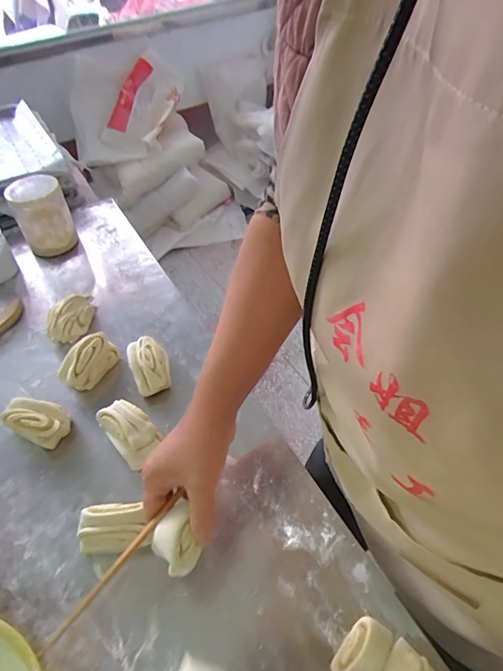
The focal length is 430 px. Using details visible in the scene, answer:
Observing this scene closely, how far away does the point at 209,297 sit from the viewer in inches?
74.87

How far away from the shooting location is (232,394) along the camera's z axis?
0.41m

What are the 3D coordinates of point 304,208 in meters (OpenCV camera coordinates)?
(0.028, -0.068, 0.239)

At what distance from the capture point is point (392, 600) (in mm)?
441

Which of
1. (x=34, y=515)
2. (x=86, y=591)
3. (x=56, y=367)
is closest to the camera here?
(x=86, y=591)

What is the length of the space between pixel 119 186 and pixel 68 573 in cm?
183.8

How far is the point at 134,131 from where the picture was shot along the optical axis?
2026mm

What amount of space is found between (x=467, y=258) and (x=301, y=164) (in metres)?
0.12

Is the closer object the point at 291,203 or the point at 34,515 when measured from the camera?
the point at 291,203

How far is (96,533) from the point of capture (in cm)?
44.3

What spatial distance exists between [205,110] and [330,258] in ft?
7.61

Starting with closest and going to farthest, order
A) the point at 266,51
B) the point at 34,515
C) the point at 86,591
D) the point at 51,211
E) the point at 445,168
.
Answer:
the point at 445,168 → the point at 86,591 → the point at 34,515 → the point at 51,211 → the point at 266,51

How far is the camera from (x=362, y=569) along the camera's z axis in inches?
18.15

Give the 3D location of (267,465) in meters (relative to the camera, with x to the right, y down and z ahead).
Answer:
(0.020, 0.166, 0.541)

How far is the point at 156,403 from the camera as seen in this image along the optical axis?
0.60 meters

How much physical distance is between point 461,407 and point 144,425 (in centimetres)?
42.4

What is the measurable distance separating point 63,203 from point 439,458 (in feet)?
2.64

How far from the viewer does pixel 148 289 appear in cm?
77.2

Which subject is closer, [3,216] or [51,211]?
[51,211]

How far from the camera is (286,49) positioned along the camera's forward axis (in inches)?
8.86

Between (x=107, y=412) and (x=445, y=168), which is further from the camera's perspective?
(x=107, y=412)

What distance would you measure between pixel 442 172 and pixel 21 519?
55.5 cm

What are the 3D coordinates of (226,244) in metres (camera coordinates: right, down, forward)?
(-0.129, -0.452, 2.174)
